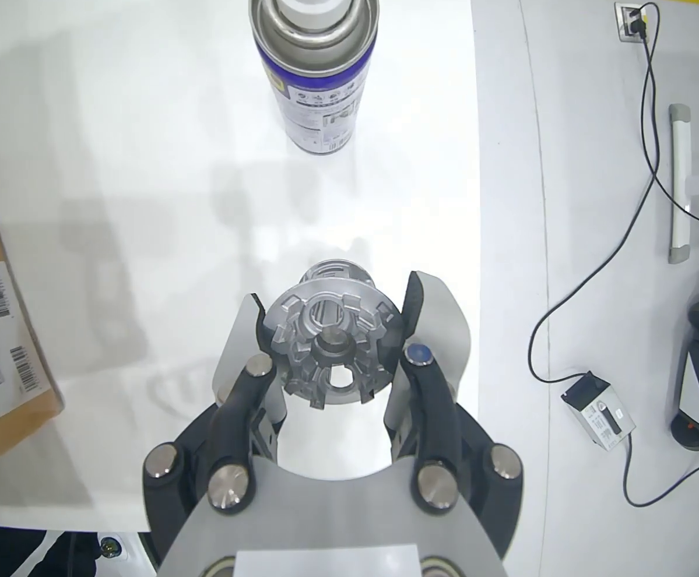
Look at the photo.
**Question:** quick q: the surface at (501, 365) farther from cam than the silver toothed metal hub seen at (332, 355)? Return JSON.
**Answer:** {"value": true}

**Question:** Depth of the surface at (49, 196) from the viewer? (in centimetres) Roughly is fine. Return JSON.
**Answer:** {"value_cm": 17}

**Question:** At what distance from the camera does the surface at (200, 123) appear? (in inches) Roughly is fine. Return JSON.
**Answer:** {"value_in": 7}

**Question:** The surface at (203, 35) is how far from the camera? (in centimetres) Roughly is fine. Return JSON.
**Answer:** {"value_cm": 16}

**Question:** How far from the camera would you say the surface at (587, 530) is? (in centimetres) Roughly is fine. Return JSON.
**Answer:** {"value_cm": 104}

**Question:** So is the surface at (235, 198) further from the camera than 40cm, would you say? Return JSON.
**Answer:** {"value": false}

